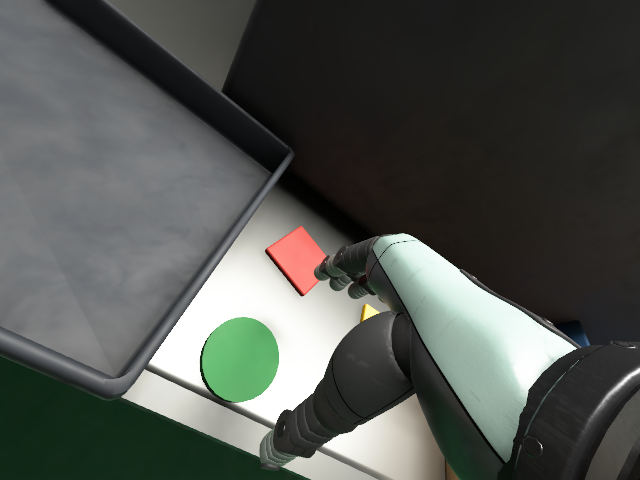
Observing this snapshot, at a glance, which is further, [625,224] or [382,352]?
[625,224]

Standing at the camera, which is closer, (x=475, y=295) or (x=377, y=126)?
(x=475, y=295)

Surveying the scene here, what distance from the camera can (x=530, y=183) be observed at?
1.066ft

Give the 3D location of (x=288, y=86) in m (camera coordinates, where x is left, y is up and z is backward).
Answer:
(0.037, 0.181, -0.324)

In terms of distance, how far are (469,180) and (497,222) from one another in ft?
0.260

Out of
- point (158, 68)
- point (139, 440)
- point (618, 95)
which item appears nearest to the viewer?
point (618, 95)

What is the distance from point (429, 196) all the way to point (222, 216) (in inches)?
10.53

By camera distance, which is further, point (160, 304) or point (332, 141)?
point (332, 141)

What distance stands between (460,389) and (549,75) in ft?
1.054

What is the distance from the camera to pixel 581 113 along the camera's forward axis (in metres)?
0.267

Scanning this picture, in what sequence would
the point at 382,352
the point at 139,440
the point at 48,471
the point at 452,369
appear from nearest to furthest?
the point at 452,369, the point at 382,352, the point at 48,471, the point at 139,440

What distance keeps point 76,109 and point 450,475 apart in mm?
547

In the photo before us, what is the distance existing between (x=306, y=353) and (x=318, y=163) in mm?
246

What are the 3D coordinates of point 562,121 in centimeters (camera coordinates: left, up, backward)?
(-24.4, 11.9, -27.6)

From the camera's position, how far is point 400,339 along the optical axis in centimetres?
9.0

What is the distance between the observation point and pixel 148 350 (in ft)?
0.552

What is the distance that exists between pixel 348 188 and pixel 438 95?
15.8 cm

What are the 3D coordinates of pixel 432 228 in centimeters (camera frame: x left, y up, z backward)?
(-16.7, 1.7, -40.6)

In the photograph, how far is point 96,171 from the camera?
0.811ft

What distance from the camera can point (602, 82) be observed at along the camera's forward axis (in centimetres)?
24.8

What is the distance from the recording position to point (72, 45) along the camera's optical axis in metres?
0.295

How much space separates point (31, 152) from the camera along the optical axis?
22.5cm

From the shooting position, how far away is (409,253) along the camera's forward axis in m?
0.116
